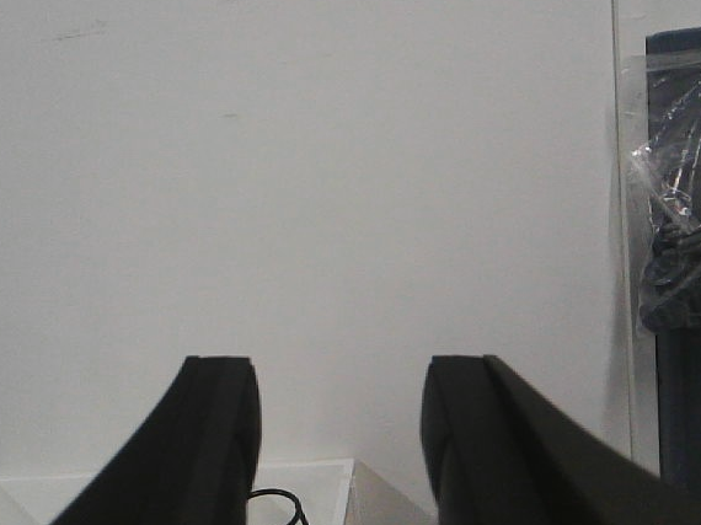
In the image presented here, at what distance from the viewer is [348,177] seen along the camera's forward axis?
67.4 cm

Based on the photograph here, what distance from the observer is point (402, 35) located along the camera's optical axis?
636mm

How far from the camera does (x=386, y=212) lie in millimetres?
678

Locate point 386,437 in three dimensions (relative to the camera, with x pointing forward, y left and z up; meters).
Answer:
(0.736, -0.043, -0.208)

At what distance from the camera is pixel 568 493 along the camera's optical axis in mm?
74

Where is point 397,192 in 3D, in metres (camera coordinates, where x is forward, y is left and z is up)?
(0.673, -0.053, 0.078)

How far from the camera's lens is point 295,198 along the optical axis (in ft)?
2.245

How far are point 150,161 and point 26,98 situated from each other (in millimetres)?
159

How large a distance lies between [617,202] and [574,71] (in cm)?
14.5

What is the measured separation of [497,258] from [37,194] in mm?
539

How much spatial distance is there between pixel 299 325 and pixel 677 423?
42.1 centimetres

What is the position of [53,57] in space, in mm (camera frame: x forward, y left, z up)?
(671, 334, 232)

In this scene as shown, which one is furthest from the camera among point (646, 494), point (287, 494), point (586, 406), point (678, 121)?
point (586, 406)

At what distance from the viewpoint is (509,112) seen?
0.644m

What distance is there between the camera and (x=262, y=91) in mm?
661

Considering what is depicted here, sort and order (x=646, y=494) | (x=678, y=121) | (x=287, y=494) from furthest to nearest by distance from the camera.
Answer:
(x=287, y=494), (x=678, y=121), (x=646, y=494)

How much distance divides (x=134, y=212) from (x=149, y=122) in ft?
0.349

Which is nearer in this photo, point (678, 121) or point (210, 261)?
point (678, 121)

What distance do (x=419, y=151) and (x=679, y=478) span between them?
0.449m

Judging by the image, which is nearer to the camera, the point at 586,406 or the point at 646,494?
the point at 646,494

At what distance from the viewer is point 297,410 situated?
2.429ft

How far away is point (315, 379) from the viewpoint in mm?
729

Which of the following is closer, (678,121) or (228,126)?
(678,121)
